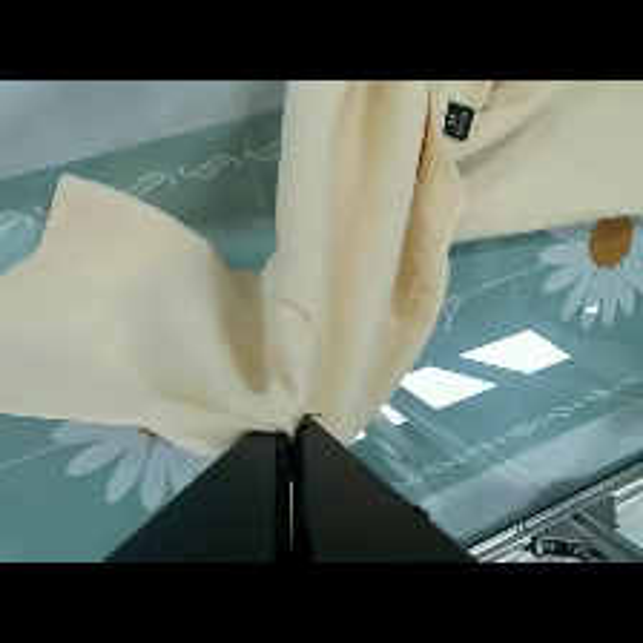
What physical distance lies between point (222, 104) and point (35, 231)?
4.21 inches

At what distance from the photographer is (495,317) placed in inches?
17.44

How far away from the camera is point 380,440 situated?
0.433 metres

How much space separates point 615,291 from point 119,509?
1.176 feet

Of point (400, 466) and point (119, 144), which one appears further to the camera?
point (400, 466)

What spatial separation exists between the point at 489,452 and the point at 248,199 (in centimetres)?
24.9

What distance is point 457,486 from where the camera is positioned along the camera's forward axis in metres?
0.471

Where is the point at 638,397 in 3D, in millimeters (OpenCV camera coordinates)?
(257, 49, 523)

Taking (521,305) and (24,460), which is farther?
(521,305)

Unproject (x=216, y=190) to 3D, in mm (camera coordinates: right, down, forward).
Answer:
(-41, -71, 346)

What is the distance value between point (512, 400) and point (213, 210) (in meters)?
0.249

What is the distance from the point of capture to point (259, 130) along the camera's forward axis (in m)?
0.346

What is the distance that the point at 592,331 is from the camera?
0.483 meters

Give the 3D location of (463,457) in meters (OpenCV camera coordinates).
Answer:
(0.111, 0.085, 0.466)

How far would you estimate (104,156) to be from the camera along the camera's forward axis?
1.049 ft

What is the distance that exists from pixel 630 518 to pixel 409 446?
0.757 ft

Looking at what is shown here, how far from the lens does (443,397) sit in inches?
17.49

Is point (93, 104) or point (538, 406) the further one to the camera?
point (538, 406)

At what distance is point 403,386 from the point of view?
16.88 inches

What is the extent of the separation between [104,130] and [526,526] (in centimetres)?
39.5

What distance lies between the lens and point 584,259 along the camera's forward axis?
461 millimetres
